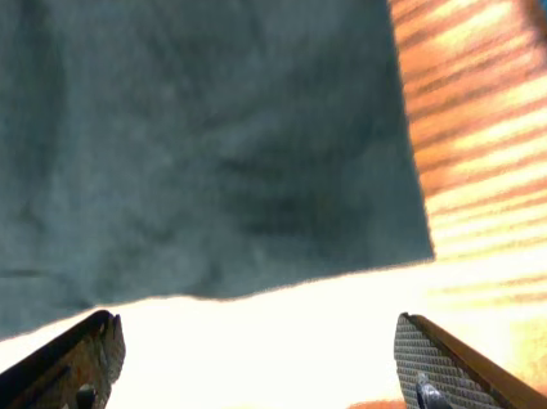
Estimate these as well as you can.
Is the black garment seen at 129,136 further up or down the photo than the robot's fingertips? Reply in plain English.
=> The black garment seen at 129,136 is further up in the photo.
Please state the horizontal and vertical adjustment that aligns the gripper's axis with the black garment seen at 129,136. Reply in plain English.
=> It's 1.5 inches left and 1.2 inches up.
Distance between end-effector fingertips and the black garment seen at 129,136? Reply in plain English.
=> The gap is 2.6 inches.
